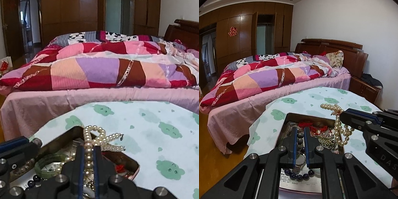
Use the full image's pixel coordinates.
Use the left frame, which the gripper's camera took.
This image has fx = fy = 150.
Does the bed seen at [115, 69] lie farther from the camera than the spot at [147, 148]? True or false? True
Tell me how far it is between the tabletop seen at [175, 141] and the bed seen at [115, 69]. Answer in mm. A rough figure will do. Approximately 610 millimeters
I want to know how far the tabletop seen at [175, 141] is from the camera. Answer in mm. A rough figure will do. Approximately 309 millimeters
Say the depth of the spot at [152, 26]. Answer in mm. A rough figure will do. Approximately 2960 millimeters
How far back from the lens is the spot at [191, 190] (mm)? A rough figure will do. Approximately 199 millimeters
Along the viewing direction, how far away is the spot at [65, 139] (mm)? A rough figure will do. Approximately 274 millimeters
